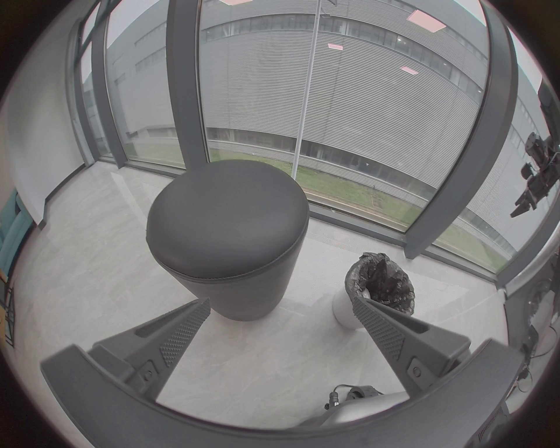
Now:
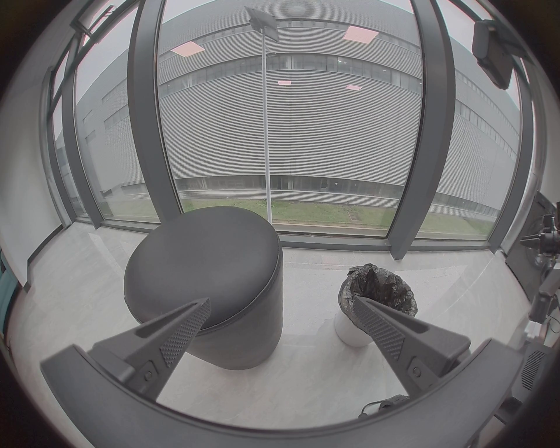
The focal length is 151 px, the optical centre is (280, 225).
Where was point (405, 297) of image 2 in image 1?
[406, 296]
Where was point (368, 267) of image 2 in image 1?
[381, 256]
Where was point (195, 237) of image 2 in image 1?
[223, 189]
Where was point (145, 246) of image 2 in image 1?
[170, 190]
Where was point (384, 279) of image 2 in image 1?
[393, 273]
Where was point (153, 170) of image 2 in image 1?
[181, 117]
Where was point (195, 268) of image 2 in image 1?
[220, 219]
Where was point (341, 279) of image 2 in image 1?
[351, 260]
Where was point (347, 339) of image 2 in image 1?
[341, 317]
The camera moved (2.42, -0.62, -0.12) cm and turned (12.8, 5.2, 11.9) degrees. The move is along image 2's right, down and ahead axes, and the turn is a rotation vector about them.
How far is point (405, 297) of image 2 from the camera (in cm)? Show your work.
Same point in image 1: (406, 296)
Lens distortion: too large to triangulate
Estimated depth: about 35.9 cm
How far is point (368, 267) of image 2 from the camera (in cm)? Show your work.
Same point in image 1: (381, 256)
Lens distortion: too large to triangulate
Estimated depth: about 45.4 cm
